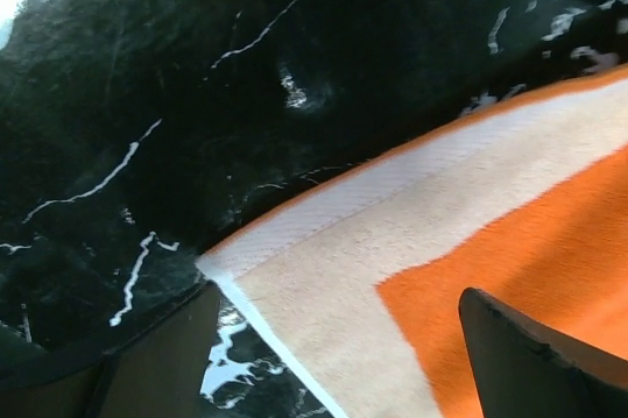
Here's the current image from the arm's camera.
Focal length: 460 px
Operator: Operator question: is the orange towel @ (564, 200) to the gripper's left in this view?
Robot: no
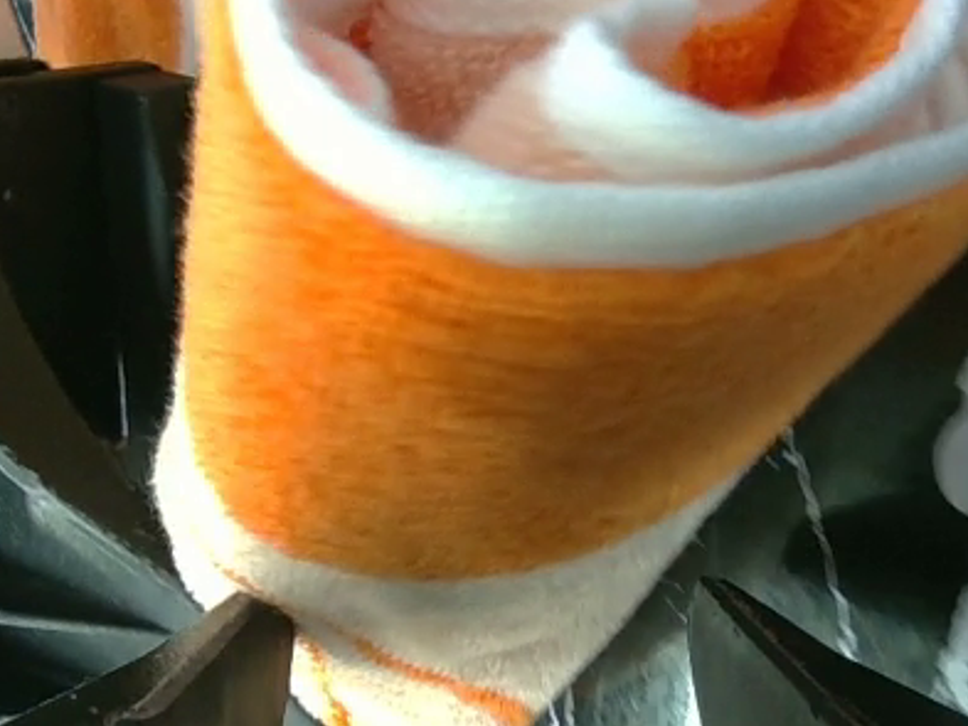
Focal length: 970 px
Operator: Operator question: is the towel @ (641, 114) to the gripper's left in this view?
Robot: no
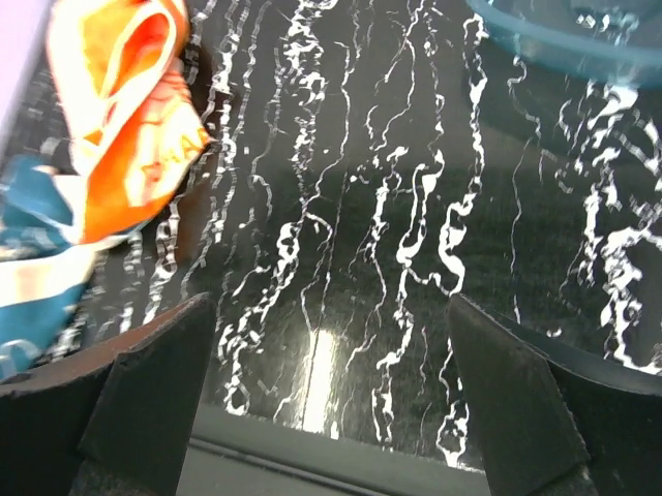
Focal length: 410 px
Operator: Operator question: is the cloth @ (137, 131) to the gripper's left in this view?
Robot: yes
